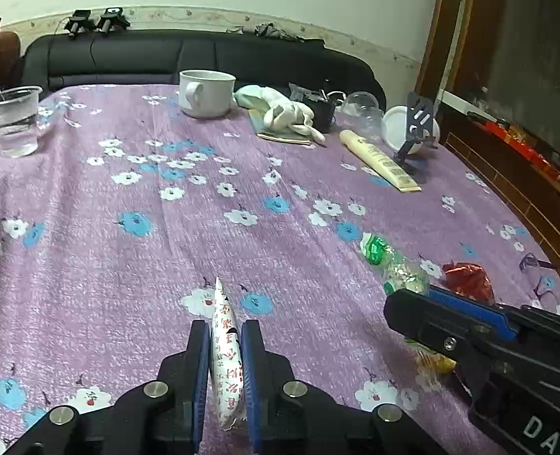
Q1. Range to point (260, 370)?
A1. I'd estimate 3 in.

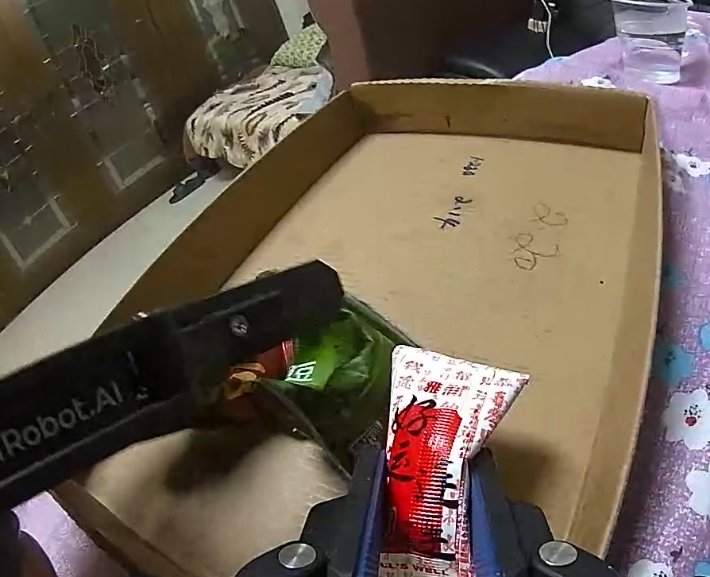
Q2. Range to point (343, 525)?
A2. I'd estimate 3 in.

